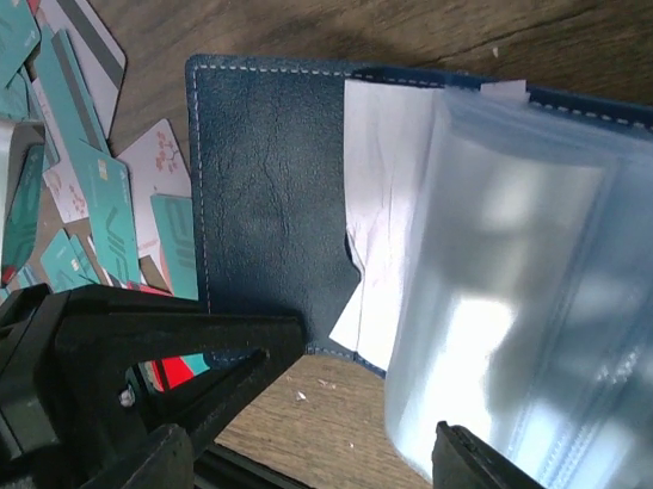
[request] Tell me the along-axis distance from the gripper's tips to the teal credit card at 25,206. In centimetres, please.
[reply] 5.3
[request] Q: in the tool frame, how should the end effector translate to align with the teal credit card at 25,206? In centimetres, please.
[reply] left 8.1; up 3.6
